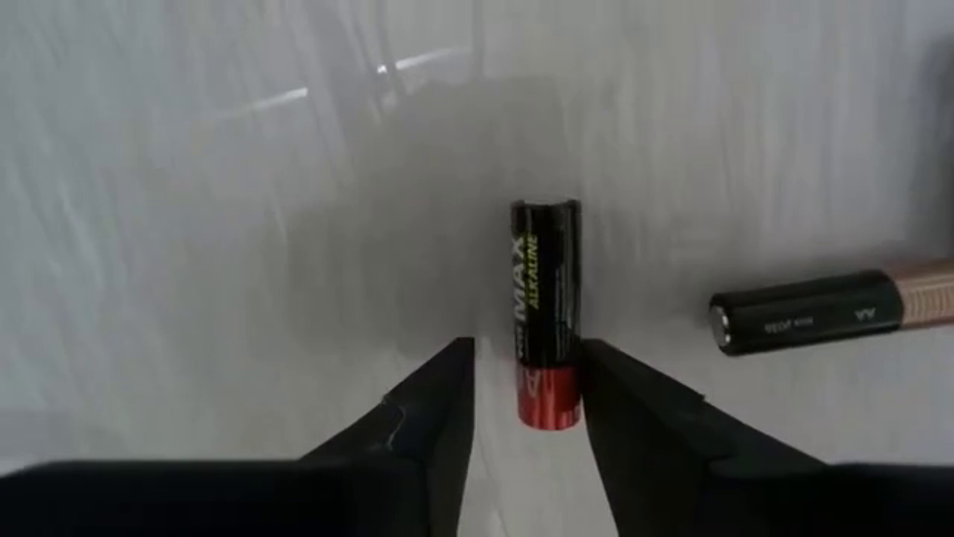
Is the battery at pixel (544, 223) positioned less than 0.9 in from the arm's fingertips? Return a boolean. false
